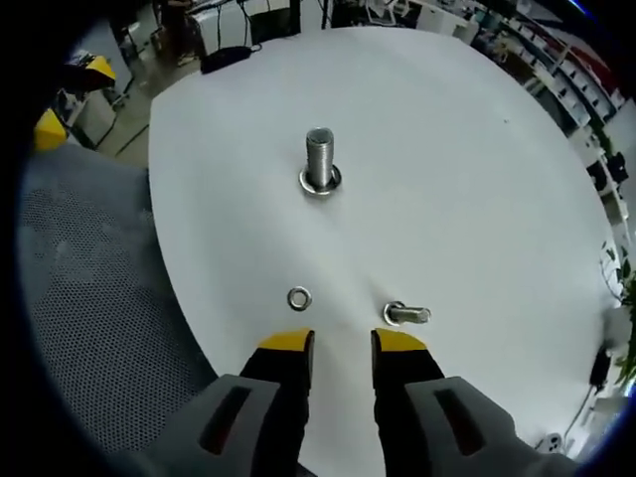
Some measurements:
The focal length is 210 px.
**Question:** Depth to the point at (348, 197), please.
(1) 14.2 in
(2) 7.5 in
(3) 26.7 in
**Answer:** 2

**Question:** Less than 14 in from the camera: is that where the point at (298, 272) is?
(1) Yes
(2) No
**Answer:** 1

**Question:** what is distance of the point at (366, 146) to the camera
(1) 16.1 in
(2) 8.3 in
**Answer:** 2

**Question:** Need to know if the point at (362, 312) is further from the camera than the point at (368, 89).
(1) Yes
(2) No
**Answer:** 2

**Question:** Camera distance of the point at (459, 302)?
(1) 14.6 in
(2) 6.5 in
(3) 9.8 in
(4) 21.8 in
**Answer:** 2

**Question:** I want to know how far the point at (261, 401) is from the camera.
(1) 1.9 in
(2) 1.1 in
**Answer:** 1

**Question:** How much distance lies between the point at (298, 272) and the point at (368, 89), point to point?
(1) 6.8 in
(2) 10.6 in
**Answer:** 2

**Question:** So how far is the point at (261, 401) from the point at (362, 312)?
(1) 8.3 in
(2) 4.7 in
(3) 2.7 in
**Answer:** 2

